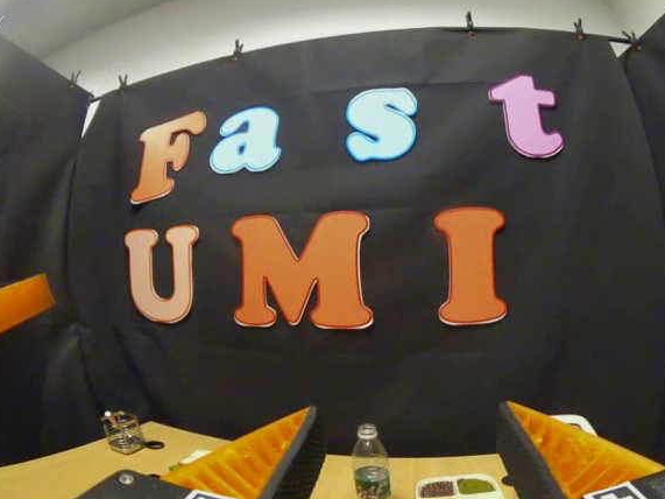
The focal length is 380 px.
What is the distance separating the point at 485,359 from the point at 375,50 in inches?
39.94

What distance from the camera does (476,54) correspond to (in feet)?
2.953

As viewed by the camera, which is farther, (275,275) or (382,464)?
(275,275)

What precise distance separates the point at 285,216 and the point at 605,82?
103.8cm

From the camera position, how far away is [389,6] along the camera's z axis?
1332 millimetres

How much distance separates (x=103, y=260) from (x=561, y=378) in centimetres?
131.7

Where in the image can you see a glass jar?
(122, 430)

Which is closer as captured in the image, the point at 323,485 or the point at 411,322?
the point at 323,485

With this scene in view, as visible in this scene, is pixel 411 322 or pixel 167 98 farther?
pixel 167 98

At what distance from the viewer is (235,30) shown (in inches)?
58.00

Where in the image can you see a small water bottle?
(370,472)

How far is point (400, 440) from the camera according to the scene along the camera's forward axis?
0.787 meters

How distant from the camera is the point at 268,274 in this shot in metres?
0.916

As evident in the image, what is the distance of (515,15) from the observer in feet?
3.997

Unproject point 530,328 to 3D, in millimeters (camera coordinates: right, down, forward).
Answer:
(448, 210, 754)

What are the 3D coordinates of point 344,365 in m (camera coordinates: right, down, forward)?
(0.020, 0.310, 0.847)

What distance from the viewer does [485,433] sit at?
74.0cm

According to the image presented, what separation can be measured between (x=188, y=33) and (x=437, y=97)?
1.505 metres

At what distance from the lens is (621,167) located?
29.29 inches
